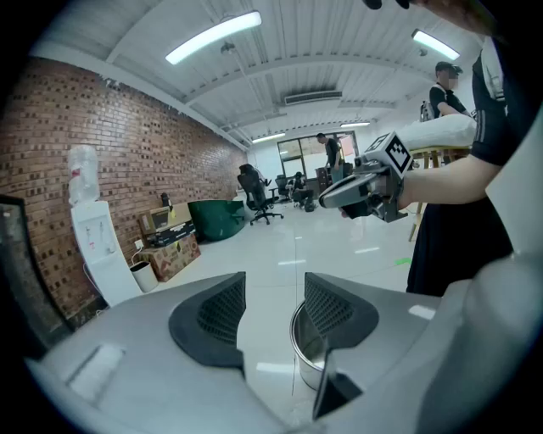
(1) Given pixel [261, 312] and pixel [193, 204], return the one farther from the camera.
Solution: Pixel [193, 204].
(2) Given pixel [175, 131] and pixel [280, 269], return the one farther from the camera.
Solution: Pixel [175, 131].
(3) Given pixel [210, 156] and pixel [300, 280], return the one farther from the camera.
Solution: Pixel [210, 156].
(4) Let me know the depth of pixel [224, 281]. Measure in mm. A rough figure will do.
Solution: 73 mm.
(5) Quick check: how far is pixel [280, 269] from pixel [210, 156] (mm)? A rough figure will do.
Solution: 3004 mm.
